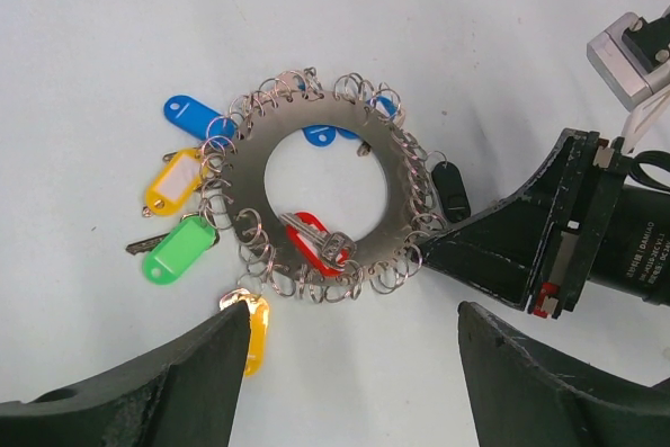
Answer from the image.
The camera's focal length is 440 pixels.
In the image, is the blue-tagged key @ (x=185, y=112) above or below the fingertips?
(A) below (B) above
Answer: (B) above
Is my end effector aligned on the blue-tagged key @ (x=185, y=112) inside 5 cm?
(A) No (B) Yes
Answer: (A) No
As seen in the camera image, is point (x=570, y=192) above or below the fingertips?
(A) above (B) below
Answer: (A) above
